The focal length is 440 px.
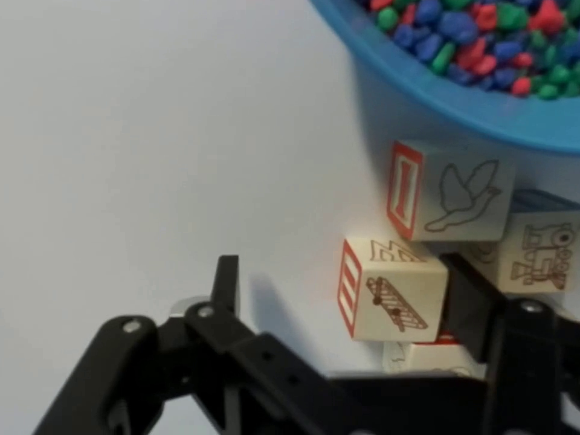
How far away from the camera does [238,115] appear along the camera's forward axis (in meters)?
0.16

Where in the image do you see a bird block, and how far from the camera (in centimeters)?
(467,196), 14.5 centimeters

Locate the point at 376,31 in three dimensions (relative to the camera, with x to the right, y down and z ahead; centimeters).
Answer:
(2.0, -4.2, 10.3)

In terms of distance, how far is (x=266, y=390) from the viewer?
0.272 ft

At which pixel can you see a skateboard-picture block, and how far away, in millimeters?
(397,305), 156 millimeters

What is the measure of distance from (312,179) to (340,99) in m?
0.03

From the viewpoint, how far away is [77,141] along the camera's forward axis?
156 mm

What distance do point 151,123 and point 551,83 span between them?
122mm

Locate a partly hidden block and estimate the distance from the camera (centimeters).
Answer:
(433, 359), 16.7 centimeters

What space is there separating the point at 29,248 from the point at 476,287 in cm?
16.2

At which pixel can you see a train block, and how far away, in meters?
(546, 254), 0.156 meters

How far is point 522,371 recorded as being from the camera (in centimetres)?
9.1

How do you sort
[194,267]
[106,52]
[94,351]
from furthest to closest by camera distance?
1. [194,267]
2. [106,52]
3. [94,351]

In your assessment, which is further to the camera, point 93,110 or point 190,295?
point 190,295

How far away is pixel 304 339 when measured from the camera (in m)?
0.19

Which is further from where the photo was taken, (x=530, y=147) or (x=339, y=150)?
(x=339, y=150)

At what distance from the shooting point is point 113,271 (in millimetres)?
174

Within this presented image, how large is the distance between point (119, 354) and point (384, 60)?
0.280ft

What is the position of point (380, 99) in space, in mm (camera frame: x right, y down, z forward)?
(32, -42, 161)

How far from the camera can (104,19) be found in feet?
0.47

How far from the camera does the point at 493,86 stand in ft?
0.39
